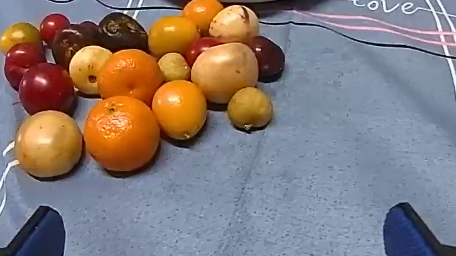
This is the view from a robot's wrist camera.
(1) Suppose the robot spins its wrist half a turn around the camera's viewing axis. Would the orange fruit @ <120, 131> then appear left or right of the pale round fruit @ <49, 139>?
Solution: left
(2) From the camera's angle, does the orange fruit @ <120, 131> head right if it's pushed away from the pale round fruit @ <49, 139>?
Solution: yes
